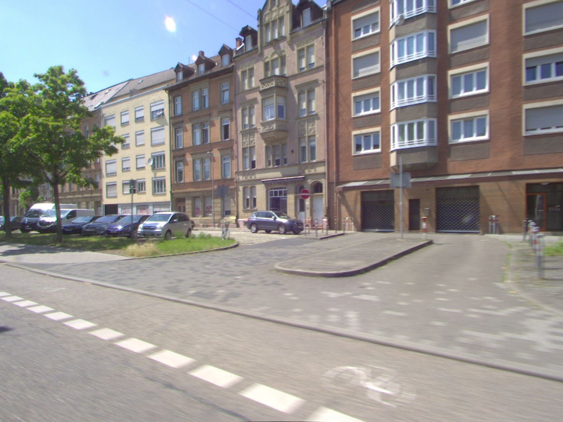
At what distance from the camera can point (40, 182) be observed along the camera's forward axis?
72.3 ft

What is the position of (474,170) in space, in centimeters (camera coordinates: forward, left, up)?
(2090, -1158, 236)

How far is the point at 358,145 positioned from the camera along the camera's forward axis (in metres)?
28.7

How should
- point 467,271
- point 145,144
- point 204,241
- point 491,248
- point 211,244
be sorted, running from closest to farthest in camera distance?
point 467,271
point 491,248
point 211,244
point 204,241
point 145,144

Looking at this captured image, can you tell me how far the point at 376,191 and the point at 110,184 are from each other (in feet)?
117

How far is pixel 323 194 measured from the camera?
88.6 feet

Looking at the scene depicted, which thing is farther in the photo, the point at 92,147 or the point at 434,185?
the point at 434,185

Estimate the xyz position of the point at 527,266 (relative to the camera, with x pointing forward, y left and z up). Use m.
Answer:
(8.96, -6.35, -1.37)

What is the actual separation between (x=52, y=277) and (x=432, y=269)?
1003 centimetres

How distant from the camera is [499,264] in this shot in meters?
9.80

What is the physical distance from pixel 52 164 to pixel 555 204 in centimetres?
2707

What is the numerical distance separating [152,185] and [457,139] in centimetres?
3185

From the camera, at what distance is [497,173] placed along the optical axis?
20261 millimetres

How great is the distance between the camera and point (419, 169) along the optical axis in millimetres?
22672

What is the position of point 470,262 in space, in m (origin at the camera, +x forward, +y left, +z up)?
(10.43, -5.69, -1.48)

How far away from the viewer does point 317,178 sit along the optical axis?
89.7ft

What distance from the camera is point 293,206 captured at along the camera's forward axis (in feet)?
94.4

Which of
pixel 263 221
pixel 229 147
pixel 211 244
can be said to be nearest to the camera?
pixel 211 244

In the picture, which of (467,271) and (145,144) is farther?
(145,144)

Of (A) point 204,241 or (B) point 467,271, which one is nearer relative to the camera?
(B) point 467,271

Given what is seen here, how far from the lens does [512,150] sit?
19.8m

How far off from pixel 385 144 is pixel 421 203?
457cm

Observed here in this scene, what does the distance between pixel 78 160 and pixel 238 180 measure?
1747 cm
